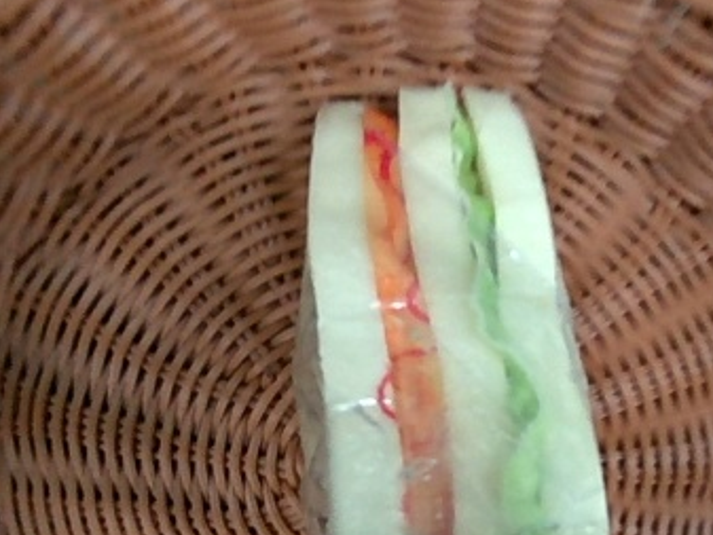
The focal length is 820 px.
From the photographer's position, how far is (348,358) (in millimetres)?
157

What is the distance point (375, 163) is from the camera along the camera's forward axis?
0.180 m

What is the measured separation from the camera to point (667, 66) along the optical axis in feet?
0.604

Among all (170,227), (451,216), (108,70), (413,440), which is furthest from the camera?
(170,227)

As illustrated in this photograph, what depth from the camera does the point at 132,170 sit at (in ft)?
0.726

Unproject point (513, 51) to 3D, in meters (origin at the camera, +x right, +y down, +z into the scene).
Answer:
(0.038, -0.052, 0.201)

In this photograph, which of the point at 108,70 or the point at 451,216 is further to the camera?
the point at 108,70

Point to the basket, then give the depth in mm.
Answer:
[34, 345], 226 mm

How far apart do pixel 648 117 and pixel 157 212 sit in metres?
0.127

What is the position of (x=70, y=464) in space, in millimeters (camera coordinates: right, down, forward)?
(-77, 54, 227)

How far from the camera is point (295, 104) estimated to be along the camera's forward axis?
0.215 meters

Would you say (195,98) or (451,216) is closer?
(451,216)

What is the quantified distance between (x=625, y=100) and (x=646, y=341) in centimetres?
6.3

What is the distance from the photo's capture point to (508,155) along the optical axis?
0.179 m

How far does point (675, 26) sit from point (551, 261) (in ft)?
0.196

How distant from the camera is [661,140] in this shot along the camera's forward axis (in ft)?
0.665

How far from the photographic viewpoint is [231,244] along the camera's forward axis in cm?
22.0

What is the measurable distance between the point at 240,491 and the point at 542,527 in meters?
0.112
